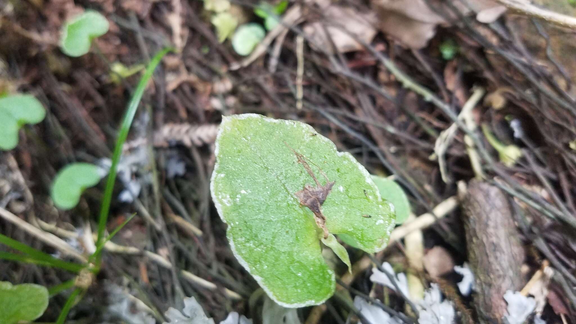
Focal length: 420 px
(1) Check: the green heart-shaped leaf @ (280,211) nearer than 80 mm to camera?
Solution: Yes.
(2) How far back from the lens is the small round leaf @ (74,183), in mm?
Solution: 71
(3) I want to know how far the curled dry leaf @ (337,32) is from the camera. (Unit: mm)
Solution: 89
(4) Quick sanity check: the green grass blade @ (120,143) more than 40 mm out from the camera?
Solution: Yes.
